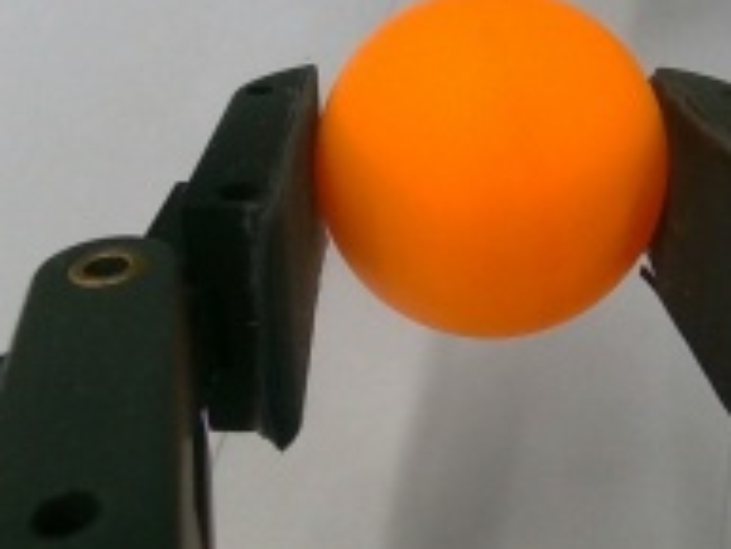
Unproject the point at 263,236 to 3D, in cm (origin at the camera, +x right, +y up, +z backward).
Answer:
(-0.8, 0.3, -7.0)

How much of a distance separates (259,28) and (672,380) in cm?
12.5

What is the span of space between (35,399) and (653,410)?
0.124 metres

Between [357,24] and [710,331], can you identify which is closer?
[710,331]

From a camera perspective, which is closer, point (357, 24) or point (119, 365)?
point (119, 365)

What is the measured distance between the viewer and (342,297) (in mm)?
169

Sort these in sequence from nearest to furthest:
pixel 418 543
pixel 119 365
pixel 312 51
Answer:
pixel 119 365 < pixel 418 543 < pixel 312 51

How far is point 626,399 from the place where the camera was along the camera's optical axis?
157mm

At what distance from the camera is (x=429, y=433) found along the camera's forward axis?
157mm

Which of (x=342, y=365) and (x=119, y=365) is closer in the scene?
(x=119, y=365)

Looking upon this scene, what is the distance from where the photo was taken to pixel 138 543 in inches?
1.92

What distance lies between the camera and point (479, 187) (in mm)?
73

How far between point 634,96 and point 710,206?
0.043ft

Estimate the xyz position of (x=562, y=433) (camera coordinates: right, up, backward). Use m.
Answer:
(0.037, -0.030, -0.155)

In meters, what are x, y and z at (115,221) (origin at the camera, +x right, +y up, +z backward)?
(-0.053, 0.012, -0.180)

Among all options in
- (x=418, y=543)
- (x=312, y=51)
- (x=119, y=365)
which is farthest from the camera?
(x=312, y=51)

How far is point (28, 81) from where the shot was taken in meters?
0.197

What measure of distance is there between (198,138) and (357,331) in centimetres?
5.9

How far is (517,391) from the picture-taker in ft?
0.522

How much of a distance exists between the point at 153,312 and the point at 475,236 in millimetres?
29

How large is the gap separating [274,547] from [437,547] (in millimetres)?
29

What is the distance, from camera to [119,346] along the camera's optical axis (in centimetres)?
6.6

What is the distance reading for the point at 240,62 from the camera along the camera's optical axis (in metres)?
0.196
